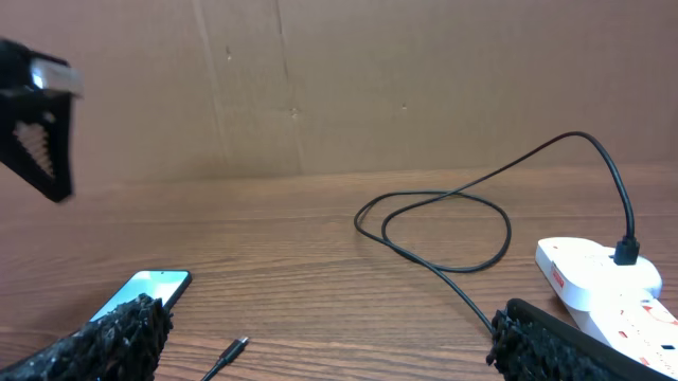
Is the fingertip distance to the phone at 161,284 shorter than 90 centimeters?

yes

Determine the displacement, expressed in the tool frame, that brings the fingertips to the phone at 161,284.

left: 20.0 centimeters / down: 18.9 centimeters / forward: 23.6 centimeters

